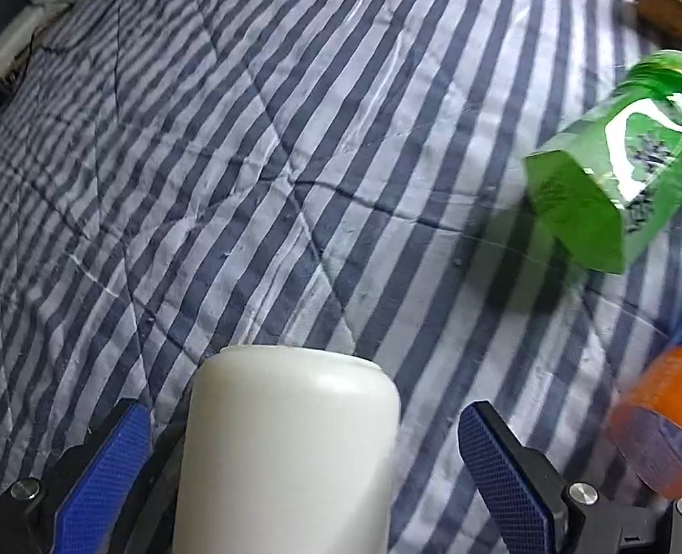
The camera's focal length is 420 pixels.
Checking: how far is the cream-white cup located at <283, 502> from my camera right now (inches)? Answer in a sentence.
The cream-white cup located at <283, 502> has a depth from the camera of 4.0 inches.
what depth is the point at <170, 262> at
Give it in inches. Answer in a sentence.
From the lens, the point at <170, 262> is about 8.2 inches away.
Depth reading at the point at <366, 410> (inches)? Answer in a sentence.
The depth of the point at <366, 410> is 4.6 inches.
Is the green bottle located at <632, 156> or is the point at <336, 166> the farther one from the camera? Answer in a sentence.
Looking at the green bottle located at <632, 156> and the point at <336, 166>, the one further back is the point at <336, 166>.
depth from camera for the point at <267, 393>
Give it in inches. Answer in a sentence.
Relative to the camera, the point at <267, 393> sits at a depth of 4.4 inches.
